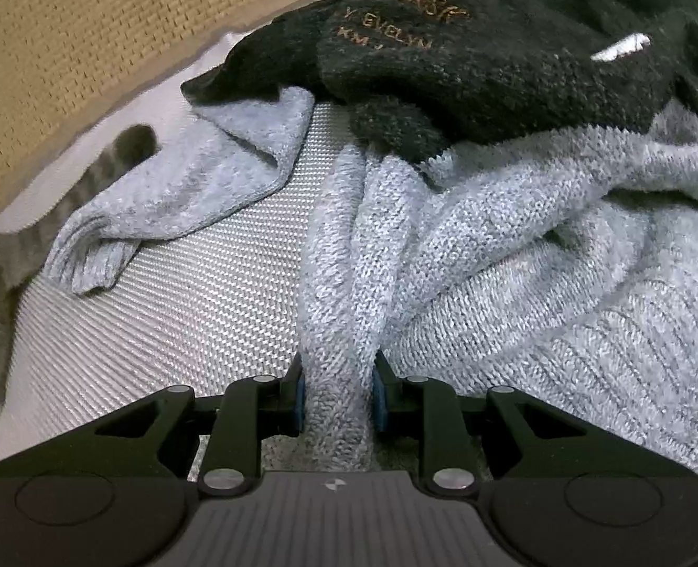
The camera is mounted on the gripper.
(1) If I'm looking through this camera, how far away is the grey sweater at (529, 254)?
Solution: 7 in or so.
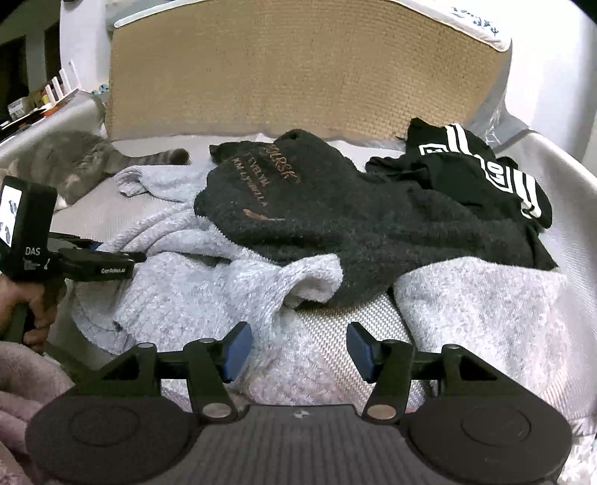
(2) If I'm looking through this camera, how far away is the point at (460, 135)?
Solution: 20 in or so.
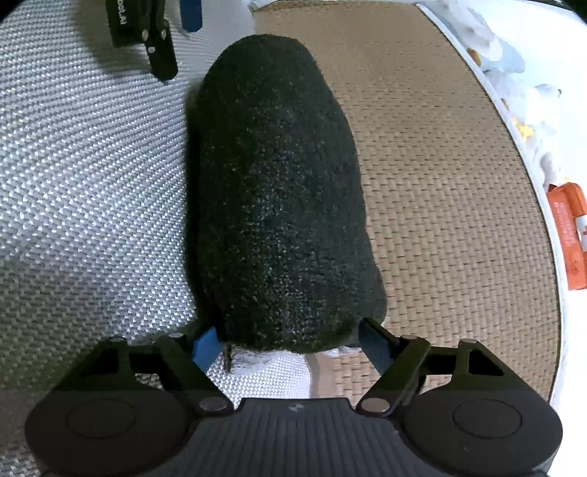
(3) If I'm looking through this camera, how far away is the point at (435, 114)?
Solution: 15 in or so.
